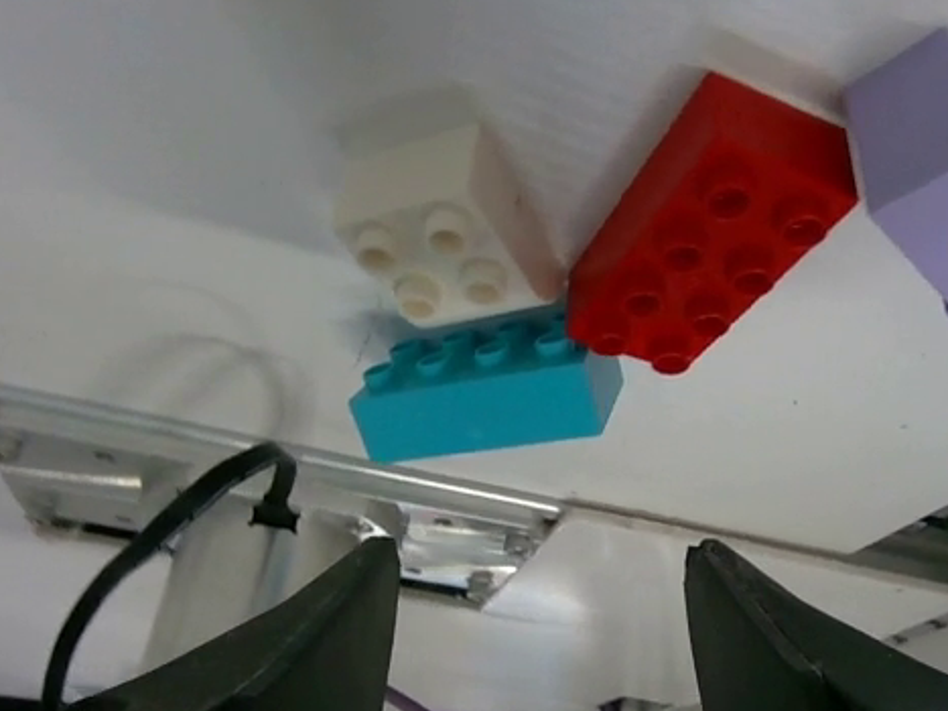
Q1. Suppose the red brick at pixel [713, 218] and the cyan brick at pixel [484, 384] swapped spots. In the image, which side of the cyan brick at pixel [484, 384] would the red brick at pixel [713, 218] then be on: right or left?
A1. Left.

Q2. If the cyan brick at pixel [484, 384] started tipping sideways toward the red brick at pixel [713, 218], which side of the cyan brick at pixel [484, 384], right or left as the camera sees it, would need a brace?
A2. Right.

